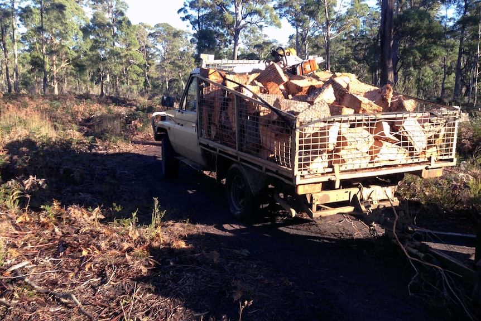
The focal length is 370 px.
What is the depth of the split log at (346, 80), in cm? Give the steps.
Opposite edges: (331, 77), (358, 79)
True size: about 40.3 cm
Apparent size = sqrt((358 - 331)^2 + (79 - 77)^2) = 27 px
Depth = focal length * true size / apparent size = 370 * 40.3 / 27 = 552.3 cm
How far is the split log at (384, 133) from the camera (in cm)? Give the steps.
Opposite edges: (375, 123), (399, 141)
True size: about 35.3 cm
Apparent size = sqrt((399 - 375)^2 + (141 - 123)^2) = 30 px
Depth = focal length * true size / apparent size = 370 * 35.3 / 30 = 435.4 cm
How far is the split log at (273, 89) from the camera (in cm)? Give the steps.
Opposite edges: (264, 86), (284, 89)
True size: about 29.8 cm
Apparent size = sqrt((284 - 264)^2 + (89 - 86)^2) = 20 px
Depth = focal length * true size / apparent size = 370 * 29.8 / 20 = 551.3 cm
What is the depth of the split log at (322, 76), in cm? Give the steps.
Opposite edges: (309, 75), (332, 73)
True size: about 39.1 cm
Apparent size = sqrt((332 - 309)^2 + (75 - 73)^2) = 23 px
Depth = focal length * true size / apparent size = 370 * 39.1 / 23 = 629.0 cm
